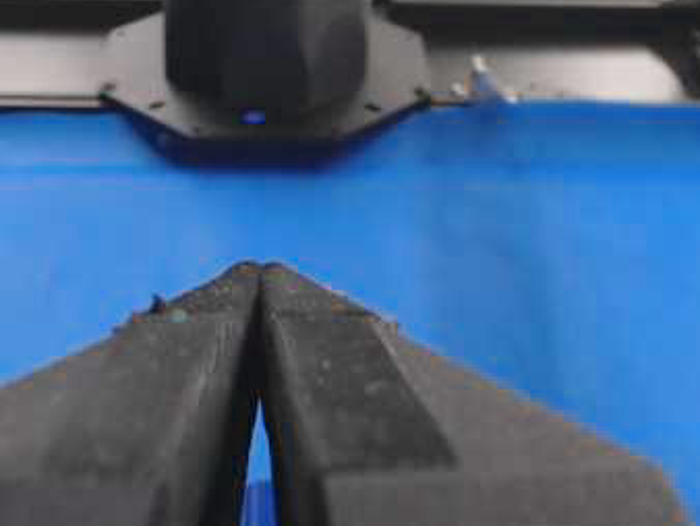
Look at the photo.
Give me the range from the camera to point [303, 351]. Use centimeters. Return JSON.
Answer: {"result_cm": 12.4}
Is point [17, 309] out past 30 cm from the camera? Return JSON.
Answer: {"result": true}
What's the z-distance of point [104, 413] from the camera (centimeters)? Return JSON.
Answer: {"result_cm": 10.5}
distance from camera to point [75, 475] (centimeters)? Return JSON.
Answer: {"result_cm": 9.1}
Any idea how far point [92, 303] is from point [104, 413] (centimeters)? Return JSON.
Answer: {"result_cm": 55.4}
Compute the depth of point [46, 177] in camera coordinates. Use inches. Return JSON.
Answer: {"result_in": 29.0}
